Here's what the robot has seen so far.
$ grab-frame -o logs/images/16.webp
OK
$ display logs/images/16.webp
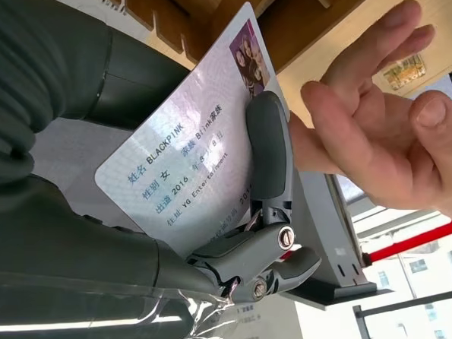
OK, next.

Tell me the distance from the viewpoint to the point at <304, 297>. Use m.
1.055 metres
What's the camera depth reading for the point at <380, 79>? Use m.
0.466 metres
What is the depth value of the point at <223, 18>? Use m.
0.259 metres
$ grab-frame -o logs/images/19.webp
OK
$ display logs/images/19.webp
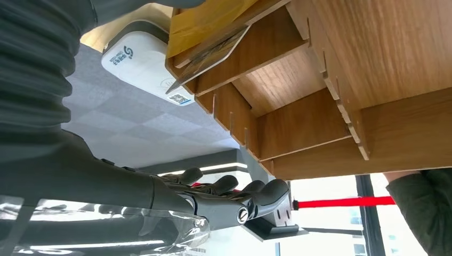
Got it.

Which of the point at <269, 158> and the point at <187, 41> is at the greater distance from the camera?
the point at <269, 158>
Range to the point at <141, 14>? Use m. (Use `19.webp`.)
0.210 metres
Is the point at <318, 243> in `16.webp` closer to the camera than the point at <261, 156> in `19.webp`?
no
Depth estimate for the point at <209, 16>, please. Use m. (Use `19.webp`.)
0.159 metres
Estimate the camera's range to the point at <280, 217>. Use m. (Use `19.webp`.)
1.226 metres
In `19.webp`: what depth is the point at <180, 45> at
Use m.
0.172 metres
